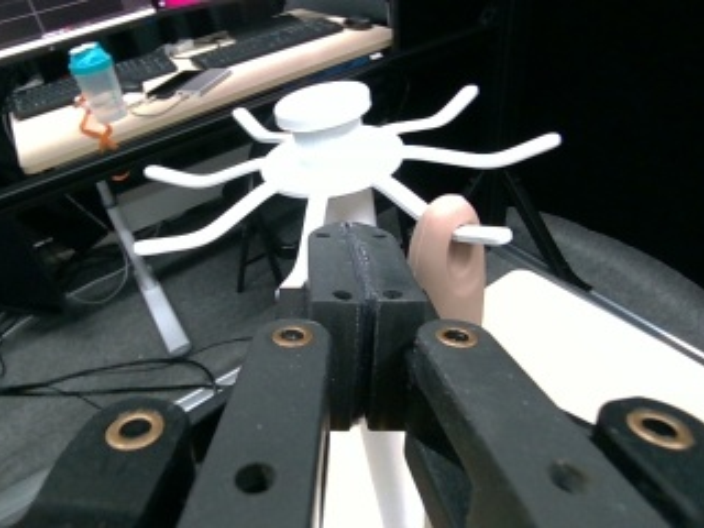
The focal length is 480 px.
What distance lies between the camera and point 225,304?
1.659 meters

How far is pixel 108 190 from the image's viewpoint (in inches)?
58.39

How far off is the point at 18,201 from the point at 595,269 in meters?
1.641

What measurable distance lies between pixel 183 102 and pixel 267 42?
16.96 inches

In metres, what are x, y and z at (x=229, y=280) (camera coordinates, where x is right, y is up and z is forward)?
(-0.460, -0.062, 1.765)

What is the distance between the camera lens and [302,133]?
127 mm

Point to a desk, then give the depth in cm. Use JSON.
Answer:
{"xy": [271, 80], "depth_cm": 120.5}

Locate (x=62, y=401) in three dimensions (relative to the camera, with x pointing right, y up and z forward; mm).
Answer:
(-888, -423, 1393)

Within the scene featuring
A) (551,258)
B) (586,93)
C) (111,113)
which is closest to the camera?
(111,113)

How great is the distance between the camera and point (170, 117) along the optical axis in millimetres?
1064

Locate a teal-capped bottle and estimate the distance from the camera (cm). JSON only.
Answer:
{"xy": [95, 84], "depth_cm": 102.0}

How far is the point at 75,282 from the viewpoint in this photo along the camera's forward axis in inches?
72.73

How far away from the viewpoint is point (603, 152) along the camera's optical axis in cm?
142.6

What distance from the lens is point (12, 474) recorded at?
3.998 feet

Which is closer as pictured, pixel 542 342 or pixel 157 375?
pixel 542 342

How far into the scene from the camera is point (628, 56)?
1243 millimetres

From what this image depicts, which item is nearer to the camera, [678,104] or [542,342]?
[542,342]

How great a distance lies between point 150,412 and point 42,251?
2.323 meters

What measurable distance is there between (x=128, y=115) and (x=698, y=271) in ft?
5.063
